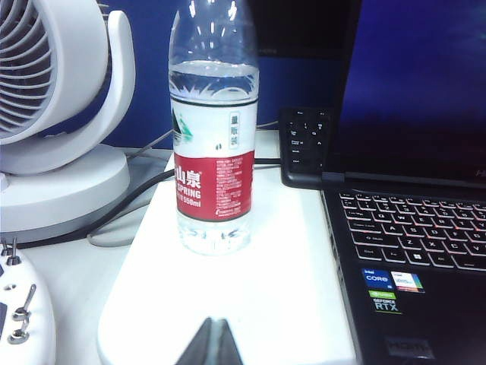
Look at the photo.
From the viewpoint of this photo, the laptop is 37.5 cm away.
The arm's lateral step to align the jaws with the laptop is 17.3 cm right.
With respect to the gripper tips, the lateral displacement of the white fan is 20.3 cm left.
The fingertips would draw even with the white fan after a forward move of 27.3 cm.
